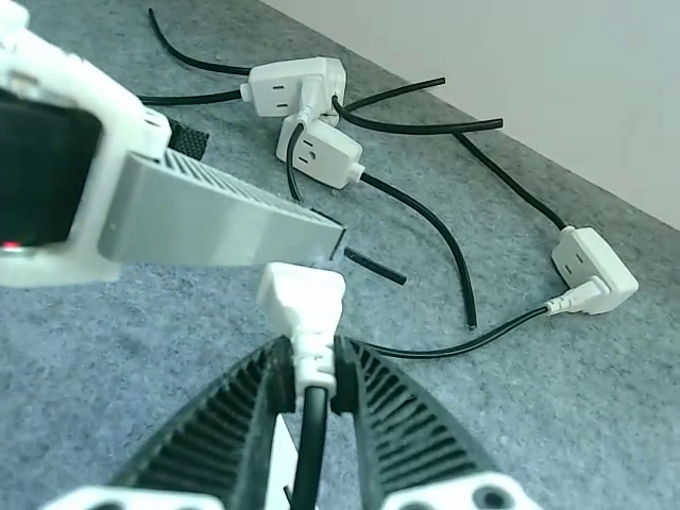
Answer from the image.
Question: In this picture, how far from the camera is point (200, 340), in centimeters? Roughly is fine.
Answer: 21 centimeters

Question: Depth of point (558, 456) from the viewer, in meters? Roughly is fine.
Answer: 0.22 meters

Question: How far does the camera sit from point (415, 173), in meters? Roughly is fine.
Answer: 0.34 meters

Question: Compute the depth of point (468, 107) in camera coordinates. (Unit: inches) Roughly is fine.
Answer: 17 inches

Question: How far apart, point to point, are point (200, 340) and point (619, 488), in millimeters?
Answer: 201 millimeters

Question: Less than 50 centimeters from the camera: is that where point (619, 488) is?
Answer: Yep

